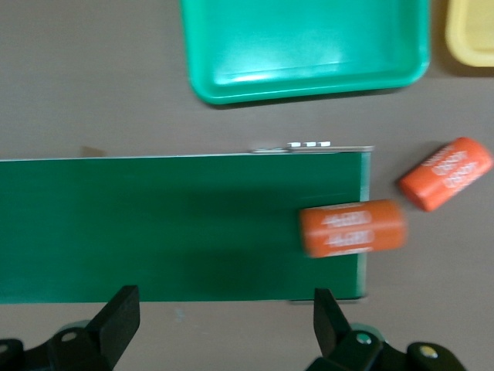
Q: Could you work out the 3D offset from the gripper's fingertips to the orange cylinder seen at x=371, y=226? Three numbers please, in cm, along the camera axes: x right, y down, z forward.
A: (12.5, -2.3, 11.2)
